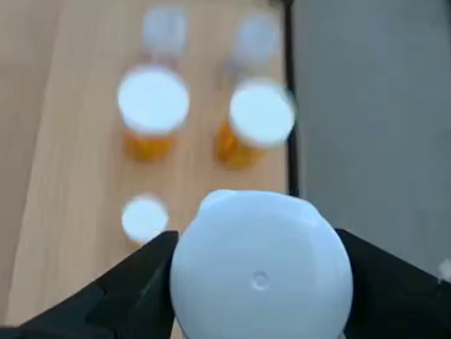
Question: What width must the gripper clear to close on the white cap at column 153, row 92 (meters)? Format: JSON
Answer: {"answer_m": 0.044}

